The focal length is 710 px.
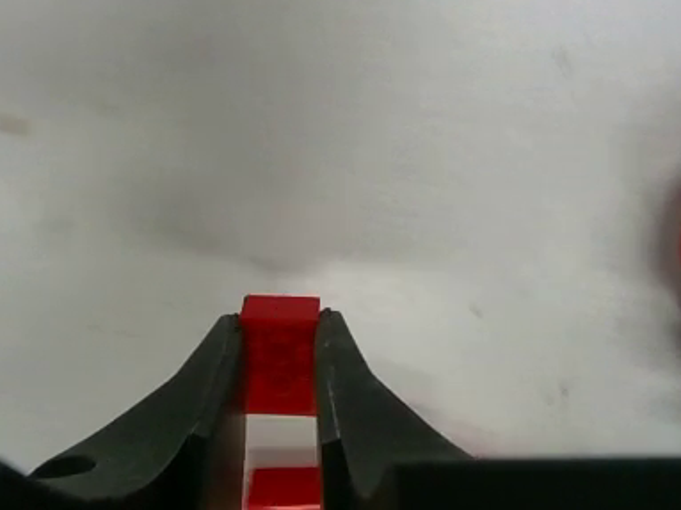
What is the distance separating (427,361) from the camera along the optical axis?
7.48 inches

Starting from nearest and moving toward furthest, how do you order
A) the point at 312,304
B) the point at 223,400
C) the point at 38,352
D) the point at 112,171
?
1. the point at 223,400
2. the point at 312,304
3. the point at 112,171
4. the point at 38,352

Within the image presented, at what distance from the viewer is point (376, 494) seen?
0.134 feet

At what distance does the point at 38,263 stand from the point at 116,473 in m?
0.127

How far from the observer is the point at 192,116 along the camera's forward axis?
6.49 inches

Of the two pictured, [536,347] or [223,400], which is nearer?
[223,400]

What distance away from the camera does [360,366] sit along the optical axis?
4.32 inches

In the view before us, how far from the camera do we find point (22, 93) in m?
0.163

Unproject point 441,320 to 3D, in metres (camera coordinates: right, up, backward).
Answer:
(0.026, -0.017, -0.185)

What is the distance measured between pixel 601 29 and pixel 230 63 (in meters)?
0.083

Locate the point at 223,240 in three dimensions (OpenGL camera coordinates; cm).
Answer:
(-3.0, 0.4, -17.7)

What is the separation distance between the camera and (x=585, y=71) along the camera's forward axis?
0.524ft

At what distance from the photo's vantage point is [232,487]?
0.103m

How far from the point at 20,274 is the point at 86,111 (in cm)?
4.9

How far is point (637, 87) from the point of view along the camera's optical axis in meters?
0.161

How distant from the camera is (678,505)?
33mm

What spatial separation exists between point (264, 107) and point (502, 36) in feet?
0.185

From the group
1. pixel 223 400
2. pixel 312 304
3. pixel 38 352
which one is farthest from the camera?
pixel 38 352

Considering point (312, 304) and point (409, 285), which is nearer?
point (312, 304)

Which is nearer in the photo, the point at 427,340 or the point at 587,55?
the point at 587,55

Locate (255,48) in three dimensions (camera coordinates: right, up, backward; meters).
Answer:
(-0.020, 0.047, -0.159)

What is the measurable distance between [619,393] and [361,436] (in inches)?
5.25

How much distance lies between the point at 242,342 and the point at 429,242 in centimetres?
6.7
